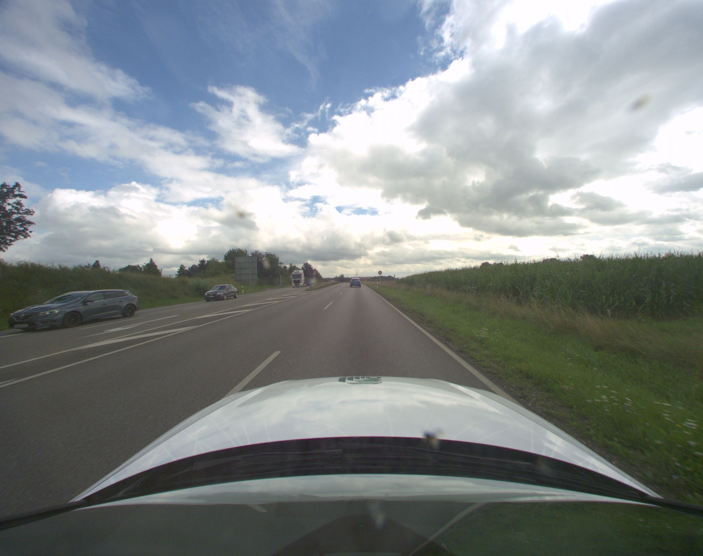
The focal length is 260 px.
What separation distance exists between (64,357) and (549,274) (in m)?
14.5

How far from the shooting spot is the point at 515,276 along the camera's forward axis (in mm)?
12341

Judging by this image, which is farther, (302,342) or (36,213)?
(36,213)

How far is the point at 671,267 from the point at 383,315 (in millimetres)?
10359

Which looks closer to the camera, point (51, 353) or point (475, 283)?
point (51, 353)

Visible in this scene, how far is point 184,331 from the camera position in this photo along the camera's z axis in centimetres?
818

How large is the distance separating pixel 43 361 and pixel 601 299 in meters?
14.8

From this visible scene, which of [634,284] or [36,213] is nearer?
[634,284]

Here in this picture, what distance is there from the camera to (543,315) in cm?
799

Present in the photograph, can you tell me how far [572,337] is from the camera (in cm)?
643

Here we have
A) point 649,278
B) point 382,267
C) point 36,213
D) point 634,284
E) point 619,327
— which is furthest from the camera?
point 382,267

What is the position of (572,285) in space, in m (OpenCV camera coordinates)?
(7.64, 0.31, 9.33)

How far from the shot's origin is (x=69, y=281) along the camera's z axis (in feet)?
61.8

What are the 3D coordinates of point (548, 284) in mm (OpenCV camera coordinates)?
(6766, 262, 9256)

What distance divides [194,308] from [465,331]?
15938 millimetres

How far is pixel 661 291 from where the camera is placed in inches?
392

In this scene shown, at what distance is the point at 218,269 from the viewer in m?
64.3

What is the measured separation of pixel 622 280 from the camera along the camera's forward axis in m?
8.65

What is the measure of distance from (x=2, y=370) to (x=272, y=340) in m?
4.83

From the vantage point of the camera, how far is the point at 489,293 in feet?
43.3

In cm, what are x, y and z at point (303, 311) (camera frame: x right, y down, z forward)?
(-253, 164, 1249)

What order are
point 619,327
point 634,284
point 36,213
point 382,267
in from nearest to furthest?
1. point 619,327
2. point 634,284
3. point 36,213
4. point 382,267

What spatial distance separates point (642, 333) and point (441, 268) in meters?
26.0
